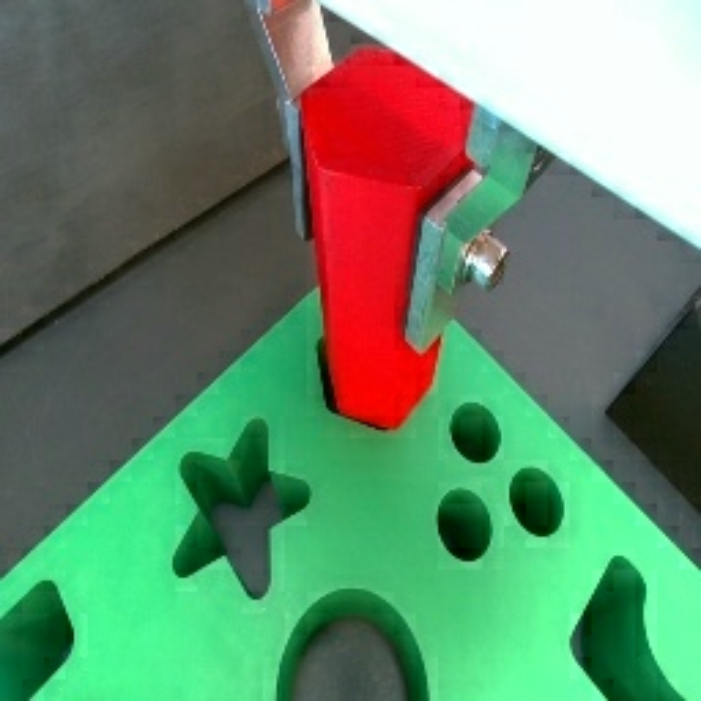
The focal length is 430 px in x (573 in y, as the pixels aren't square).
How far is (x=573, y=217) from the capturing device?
0.31 meters

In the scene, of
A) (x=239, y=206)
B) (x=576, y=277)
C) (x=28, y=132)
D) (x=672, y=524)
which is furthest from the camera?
(x=239, y=206)

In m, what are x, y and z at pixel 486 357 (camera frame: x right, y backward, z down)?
(0.068, -0.201, 0.001)

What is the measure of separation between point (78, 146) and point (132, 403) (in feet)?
0.41

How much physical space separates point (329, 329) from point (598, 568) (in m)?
0.12

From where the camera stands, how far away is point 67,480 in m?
0.23

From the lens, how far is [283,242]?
0.30 meters

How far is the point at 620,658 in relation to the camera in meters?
0.17

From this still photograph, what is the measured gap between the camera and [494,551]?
0.16 metres

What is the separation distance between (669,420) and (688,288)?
0.369 ft

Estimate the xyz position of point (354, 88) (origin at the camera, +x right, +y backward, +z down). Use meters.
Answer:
(0.004, -0.129, -0.060)

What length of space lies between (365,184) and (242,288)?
18.4cm

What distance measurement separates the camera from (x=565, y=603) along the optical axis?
15.7 cm

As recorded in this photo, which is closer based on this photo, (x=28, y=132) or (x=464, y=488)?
(x=464, y=488)

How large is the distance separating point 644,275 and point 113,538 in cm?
33.2

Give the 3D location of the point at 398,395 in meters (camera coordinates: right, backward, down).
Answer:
(0.022, -0.169, 0.012)

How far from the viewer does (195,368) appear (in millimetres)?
256

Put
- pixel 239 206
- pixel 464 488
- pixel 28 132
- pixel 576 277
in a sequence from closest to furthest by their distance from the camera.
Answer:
pixel 464 488
pixel 28 132
pixel 576 277
pixel 239 206

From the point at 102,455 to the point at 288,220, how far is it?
165 mm

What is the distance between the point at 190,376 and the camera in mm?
254

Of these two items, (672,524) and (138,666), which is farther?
(672,524)

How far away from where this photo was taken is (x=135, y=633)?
153 millimetres

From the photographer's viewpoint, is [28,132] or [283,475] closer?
[283,475]
